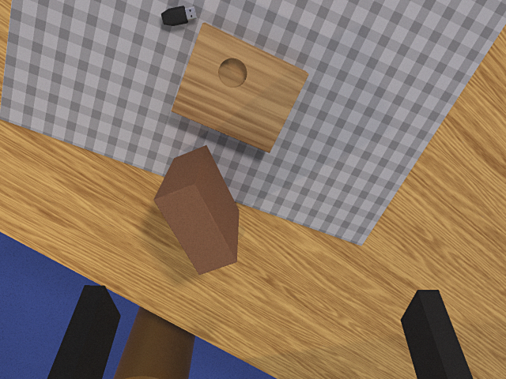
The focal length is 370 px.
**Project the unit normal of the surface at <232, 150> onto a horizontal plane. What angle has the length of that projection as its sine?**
about 0°

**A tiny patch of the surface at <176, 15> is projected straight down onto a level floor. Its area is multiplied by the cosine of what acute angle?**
about 1°

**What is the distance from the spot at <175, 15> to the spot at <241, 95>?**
about 7.2 centimeters

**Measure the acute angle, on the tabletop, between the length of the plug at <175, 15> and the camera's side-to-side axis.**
about 10°

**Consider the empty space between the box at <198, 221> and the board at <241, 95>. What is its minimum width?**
about 2.0 centimeters

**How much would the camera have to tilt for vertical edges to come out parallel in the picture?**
about 64°

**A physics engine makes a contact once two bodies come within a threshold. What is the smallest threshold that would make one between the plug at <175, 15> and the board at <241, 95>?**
about 0.6 centimeters

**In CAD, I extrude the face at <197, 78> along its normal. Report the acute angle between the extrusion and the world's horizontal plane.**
about 90°

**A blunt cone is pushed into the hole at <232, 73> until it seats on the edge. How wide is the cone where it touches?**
about 2.1 centimeters

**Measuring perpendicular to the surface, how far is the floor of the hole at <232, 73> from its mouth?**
about 0.5 centimeters

